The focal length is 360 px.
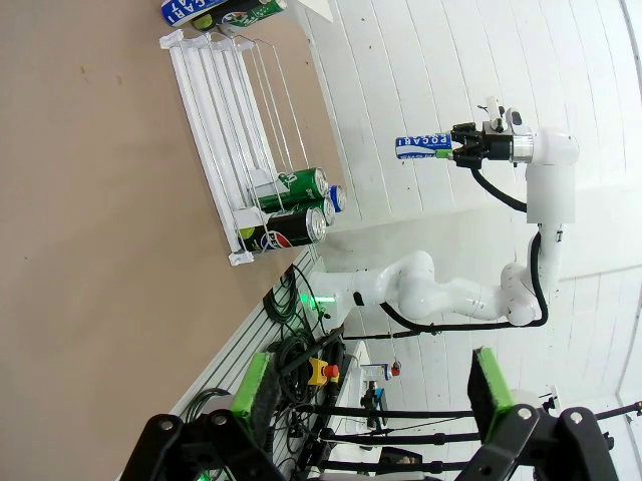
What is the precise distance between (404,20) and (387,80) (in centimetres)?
36.1

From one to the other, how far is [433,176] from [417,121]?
0.316 metres

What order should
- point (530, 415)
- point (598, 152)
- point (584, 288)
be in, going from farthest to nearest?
point (584, 288), point (598, 152), point (530, 415)

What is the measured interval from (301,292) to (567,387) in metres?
2.340

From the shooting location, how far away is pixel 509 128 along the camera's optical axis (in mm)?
700

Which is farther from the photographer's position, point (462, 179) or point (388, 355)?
point (388, 355)

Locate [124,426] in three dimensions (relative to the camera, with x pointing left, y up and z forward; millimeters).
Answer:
(220, -207, 333)

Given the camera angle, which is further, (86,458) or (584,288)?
(584,288)

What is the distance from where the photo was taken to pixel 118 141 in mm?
381

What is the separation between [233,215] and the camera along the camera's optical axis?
57.4 centimetres

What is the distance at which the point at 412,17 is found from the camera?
164.0 cm

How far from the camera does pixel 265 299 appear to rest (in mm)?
914

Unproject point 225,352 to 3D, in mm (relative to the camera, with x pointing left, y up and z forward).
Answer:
(205, -236, 750)

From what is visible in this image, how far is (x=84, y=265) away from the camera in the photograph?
0.327 meters

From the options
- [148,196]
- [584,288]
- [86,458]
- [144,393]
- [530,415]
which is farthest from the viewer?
[584,288]

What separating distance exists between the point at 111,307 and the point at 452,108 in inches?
73.49

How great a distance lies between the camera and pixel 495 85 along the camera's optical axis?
1.640 meters

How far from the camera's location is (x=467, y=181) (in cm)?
185.8

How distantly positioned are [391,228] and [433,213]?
0.266 metres

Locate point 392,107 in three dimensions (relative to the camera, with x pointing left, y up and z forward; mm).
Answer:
(-400, 745, 1865)

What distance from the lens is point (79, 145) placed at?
328mm

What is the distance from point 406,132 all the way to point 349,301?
3.855ft

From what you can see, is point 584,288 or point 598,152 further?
point 584,288
